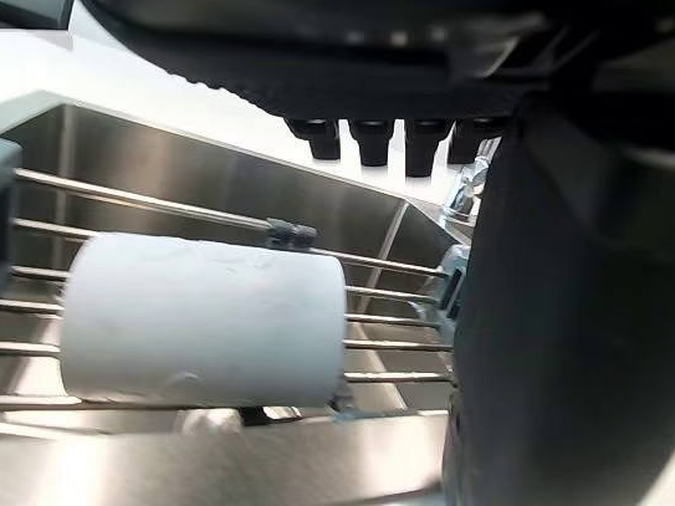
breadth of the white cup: 2.8 in.
